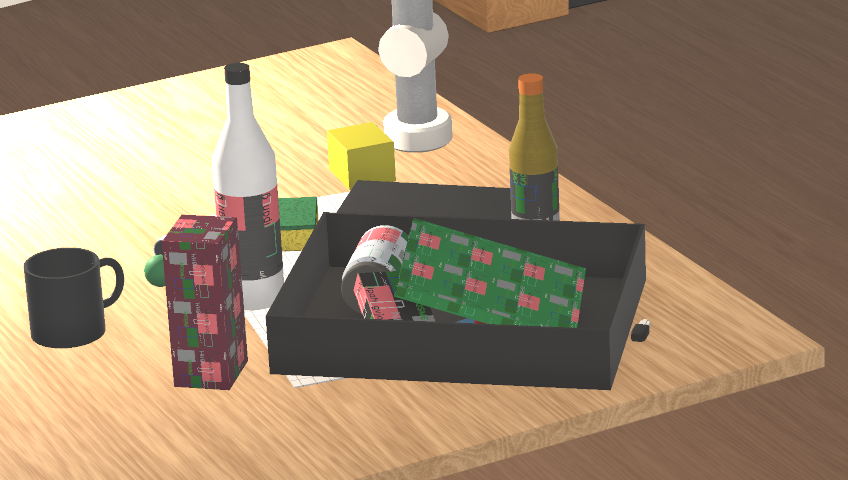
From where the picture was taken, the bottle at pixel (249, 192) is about 3.87 m away.
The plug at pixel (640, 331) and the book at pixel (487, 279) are 0.19 m apart.
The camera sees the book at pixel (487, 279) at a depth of 3.83 m.
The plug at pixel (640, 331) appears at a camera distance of 3.80 m.
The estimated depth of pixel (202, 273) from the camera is 3.68 m.
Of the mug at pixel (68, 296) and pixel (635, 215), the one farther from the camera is pixel (635, 215).
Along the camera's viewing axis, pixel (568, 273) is 3.88 m out.
